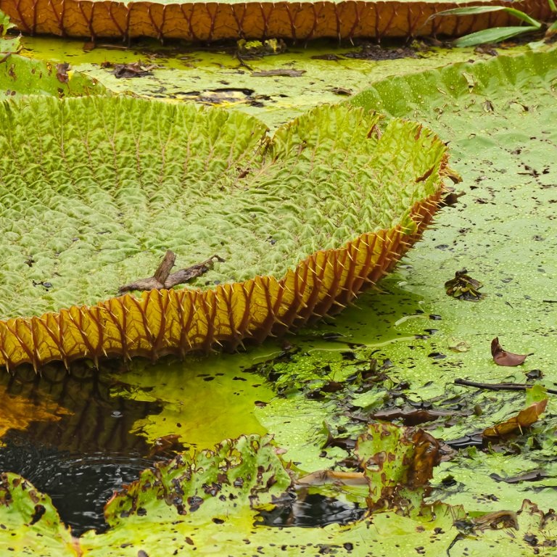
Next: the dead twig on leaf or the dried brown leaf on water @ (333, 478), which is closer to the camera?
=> the dried brown leaf on water
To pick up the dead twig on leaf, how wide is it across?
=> 0.2 feet
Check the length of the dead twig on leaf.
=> 0.7 feet
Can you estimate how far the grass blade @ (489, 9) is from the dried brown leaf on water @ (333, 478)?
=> 6.7 feet
